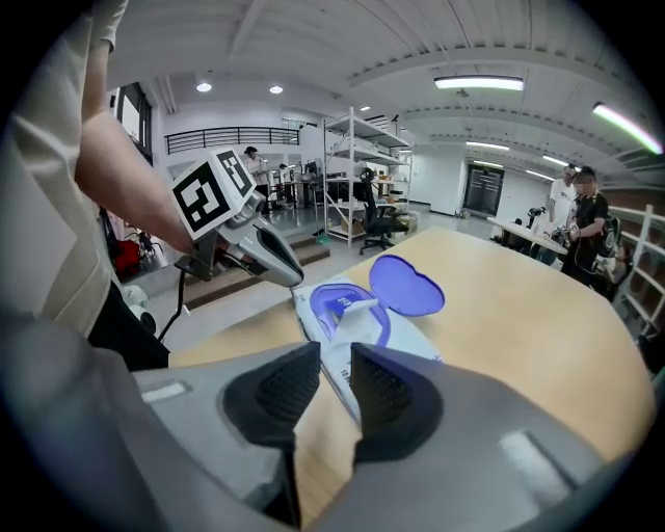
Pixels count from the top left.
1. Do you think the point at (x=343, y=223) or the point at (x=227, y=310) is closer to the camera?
the point at (x=227, y=310)
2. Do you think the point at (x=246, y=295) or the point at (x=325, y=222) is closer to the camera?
the point at (x=246, y=295)
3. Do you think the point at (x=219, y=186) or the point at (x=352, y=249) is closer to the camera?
the point at (x=219, y=186)
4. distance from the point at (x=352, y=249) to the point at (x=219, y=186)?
235 centimetres
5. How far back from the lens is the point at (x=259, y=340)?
19 centimetres
